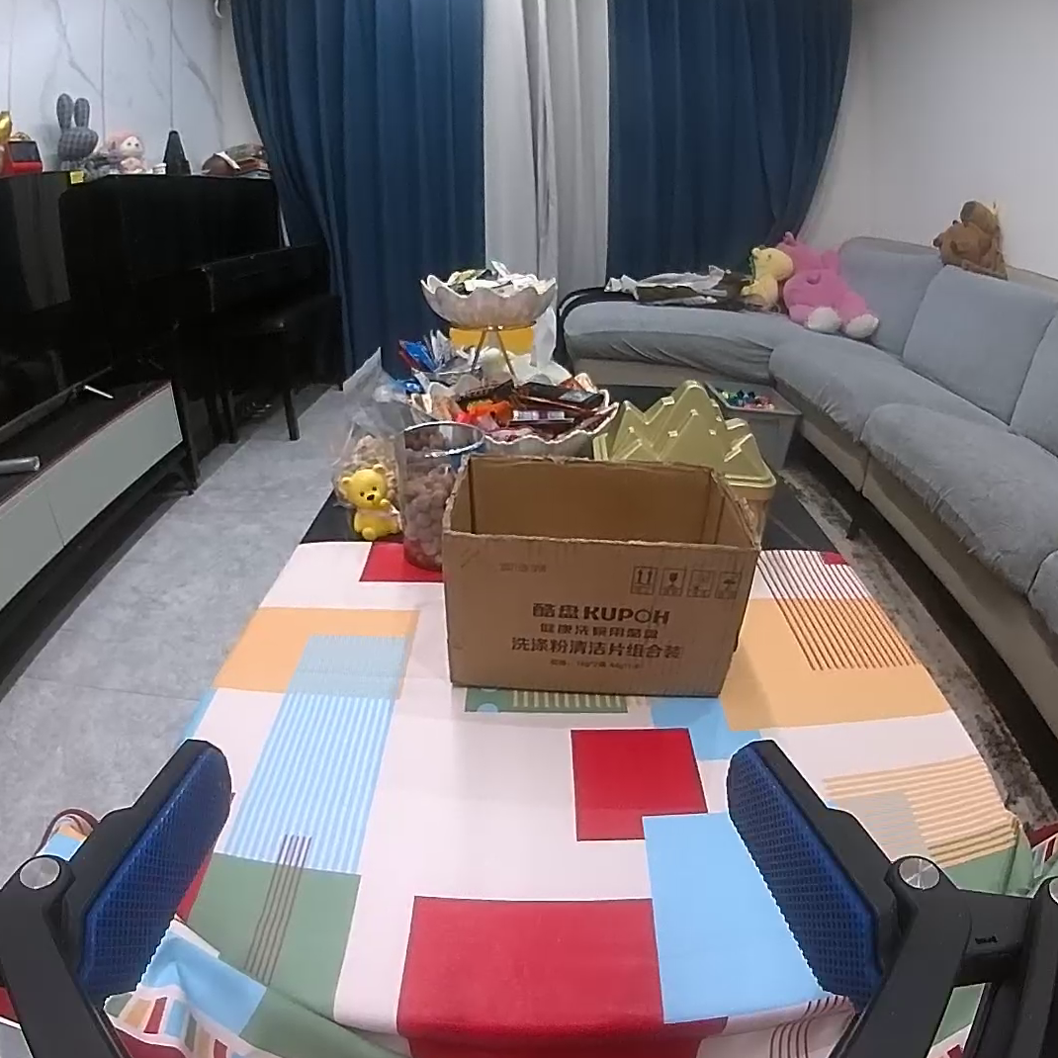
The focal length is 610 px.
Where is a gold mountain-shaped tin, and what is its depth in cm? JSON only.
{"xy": [684, 428], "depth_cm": 61.8}
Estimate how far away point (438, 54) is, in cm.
202.4
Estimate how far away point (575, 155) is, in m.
2.302
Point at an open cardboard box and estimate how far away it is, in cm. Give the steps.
Position in the image: (595, 581)
Edge pixels: (441, 570), (752, 583)
Size in the image = sqrt((752 - 441)**2 + (583 - 570)**2) = 311 px
True size ~ 23.1 cm
Depth = focal length * true size / size in the image = 610 * 23.1 / 311 = 45.3 cm
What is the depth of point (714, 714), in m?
0.470
